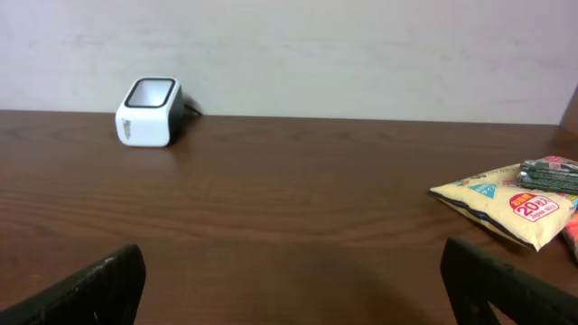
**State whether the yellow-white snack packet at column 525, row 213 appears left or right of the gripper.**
From what I can see, right.

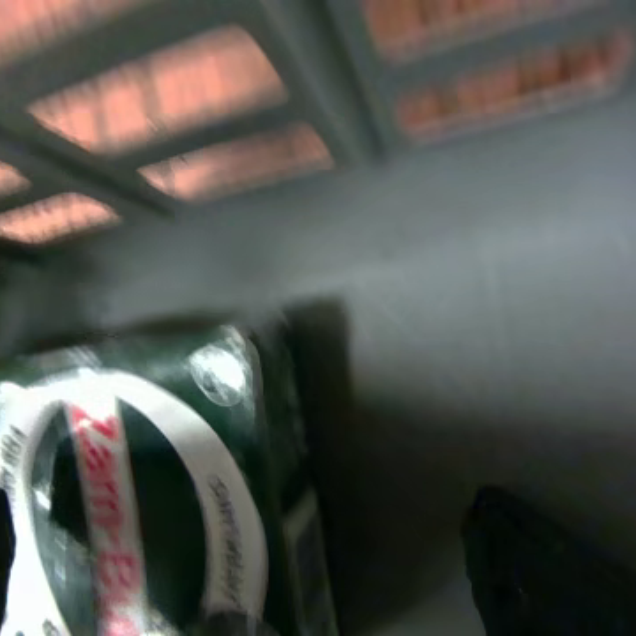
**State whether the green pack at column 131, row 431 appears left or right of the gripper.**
From what I can see, left.

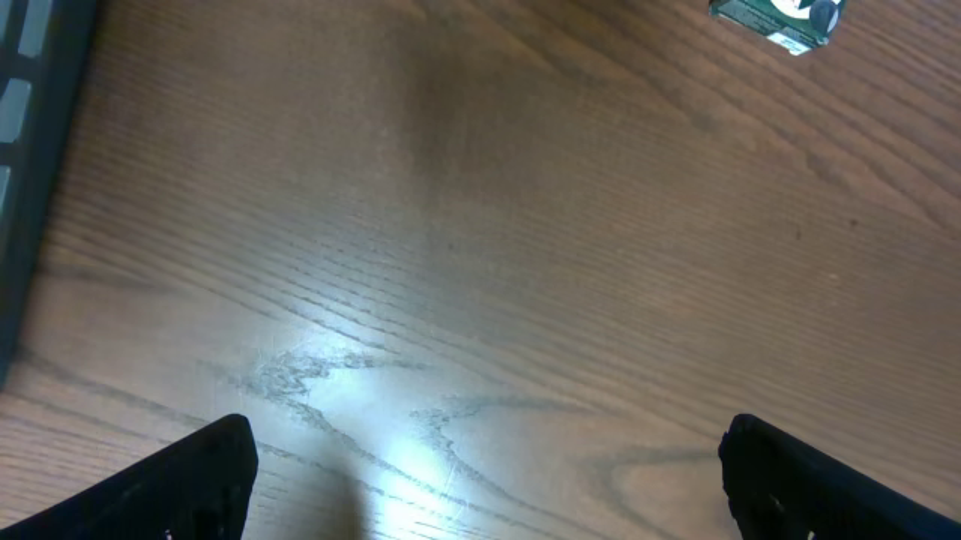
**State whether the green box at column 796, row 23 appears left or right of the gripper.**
From what I can see, right.

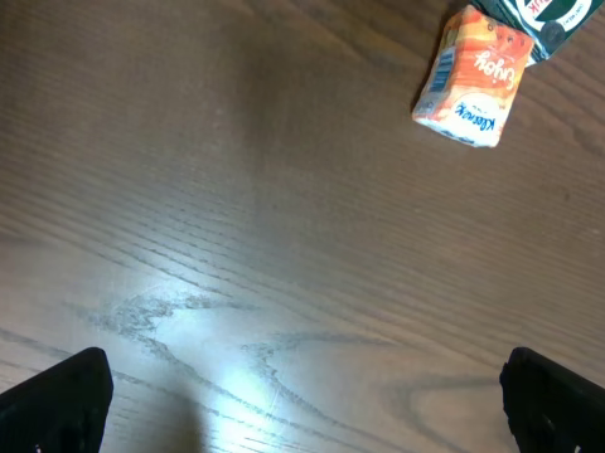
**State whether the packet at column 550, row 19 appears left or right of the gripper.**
From what I can see, right.

